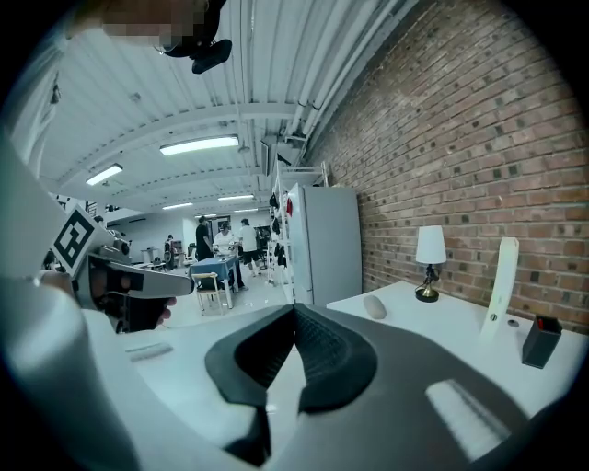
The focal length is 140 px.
(1) Tell me the distance from the viewpoint to the spot at [254, 143]. Report lengths in feet. Answer in a sentence.
Solution: From the viewpoint of this photo, the spot at [254, 143] is 7.8 feet away.
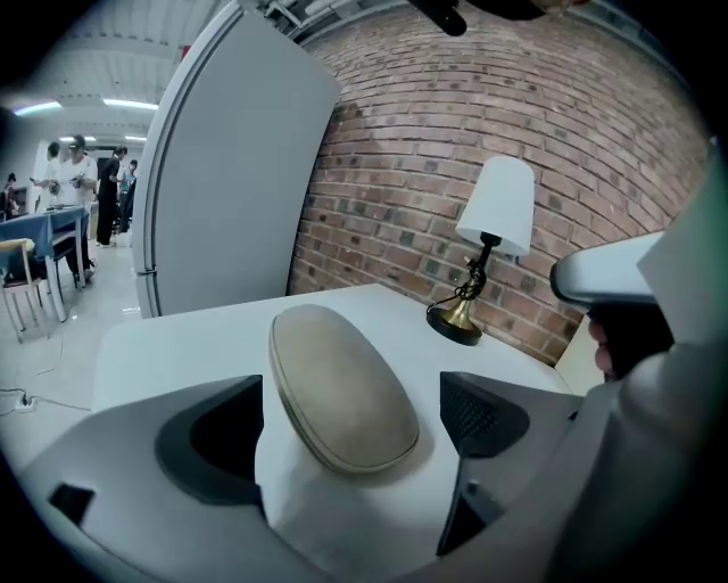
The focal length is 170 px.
(2) Tell me the distance from the viewpoint to the spot at [479, 312]. Report lengths in feet. Answer in a sentence.
Solution: From the viewpoint of this photo, the spot at [479, 312] is 1.4 feet away.
